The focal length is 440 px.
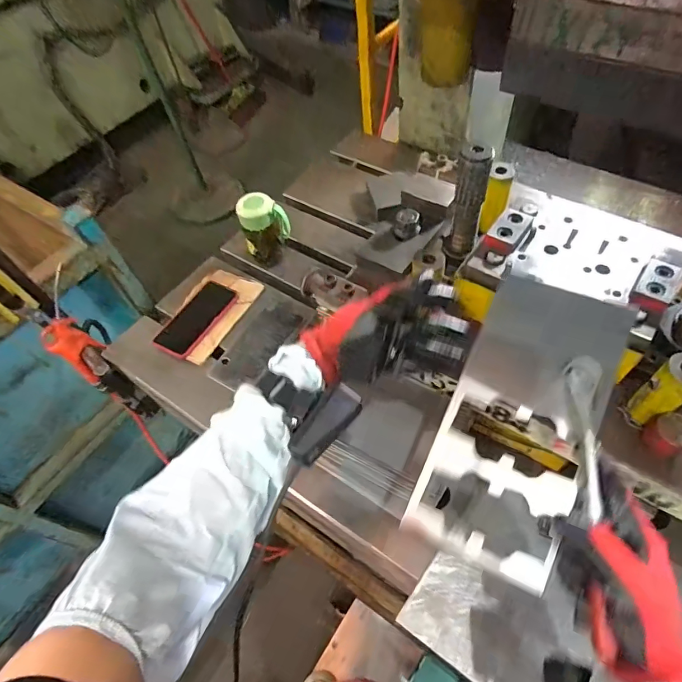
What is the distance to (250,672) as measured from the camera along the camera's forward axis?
3.672ft

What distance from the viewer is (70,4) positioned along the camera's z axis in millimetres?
2077

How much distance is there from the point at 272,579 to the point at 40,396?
2.766 feet

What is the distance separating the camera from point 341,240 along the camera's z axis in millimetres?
947

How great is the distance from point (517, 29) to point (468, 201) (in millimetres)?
221

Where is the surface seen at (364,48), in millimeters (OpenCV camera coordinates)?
(63, -701, 1136)

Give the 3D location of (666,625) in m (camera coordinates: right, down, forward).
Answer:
(0.217, 0.189, 0.260)

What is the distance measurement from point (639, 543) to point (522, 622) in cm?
27.6

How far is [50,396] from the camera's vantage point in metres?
1.042

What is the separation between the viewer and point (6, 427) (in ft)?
3.283

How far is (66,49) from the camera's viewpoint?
228.1 cm

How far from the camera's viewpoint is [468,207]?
56.6 cm

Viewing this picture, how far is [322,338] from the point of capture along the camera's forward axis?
394mm

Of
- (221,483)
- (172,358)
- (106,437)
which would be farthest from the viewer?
(106,437)

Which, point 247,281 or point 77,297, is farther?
point 77,297

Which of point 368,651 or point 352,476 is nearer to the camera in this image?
point 352,476

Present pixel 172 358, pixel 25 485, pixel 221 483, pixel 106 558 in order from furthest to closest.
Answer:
pixel 25 485 → pixel 172 358 → pixel 221 483 → pixel 106 558

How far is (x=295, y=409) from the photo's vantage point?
14.00 inches

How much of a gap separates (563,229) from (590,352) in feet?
0.836

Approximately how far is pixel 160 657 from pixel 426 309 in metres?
0.354

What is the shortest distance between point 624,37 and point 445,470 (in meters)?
0.340

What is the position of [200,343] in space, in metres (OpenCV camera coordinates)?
(-0.245, 0.010, 0.785)

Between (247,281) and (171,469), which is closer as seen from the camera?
(171,469)
